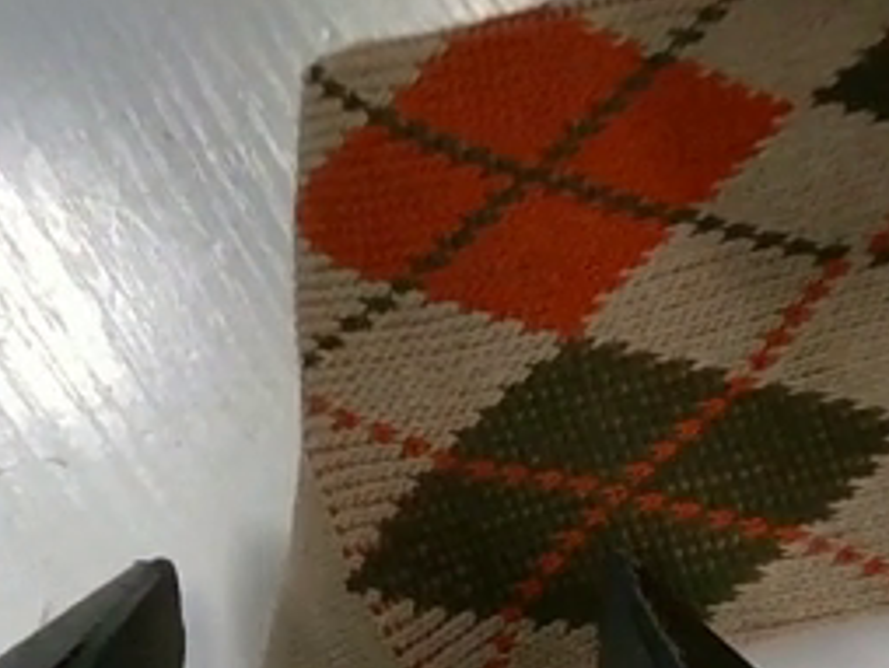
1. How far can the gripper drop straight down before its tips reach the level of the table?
~21 mm
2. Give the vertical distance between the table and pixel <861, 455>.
~16 mm
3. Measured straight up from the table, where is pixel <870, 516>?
~15 mm
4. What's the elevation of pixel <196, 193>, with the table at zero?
~0 mm
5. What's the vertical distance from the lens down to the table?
~169 mm
